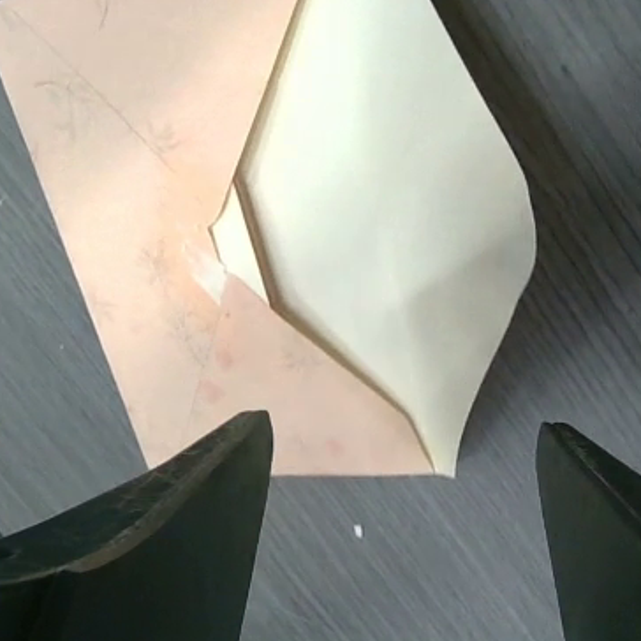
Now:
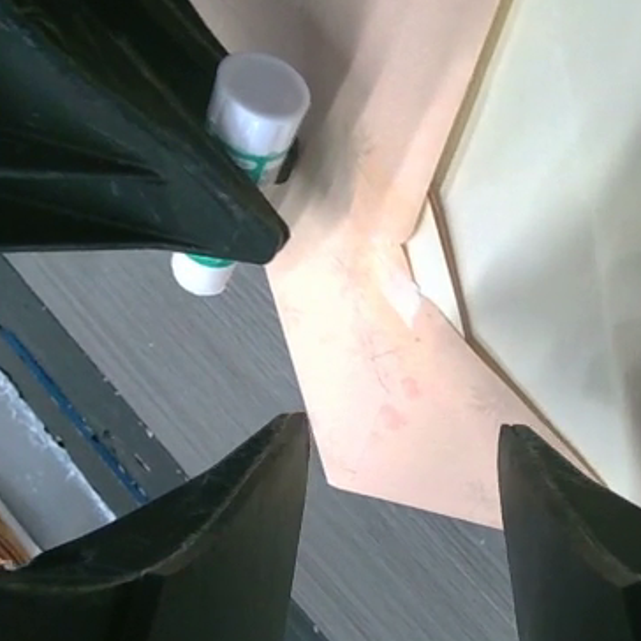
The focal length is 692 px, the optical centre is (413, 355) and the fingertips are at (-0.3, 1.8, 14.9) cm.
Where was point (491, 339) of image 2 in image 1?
[297, 305]
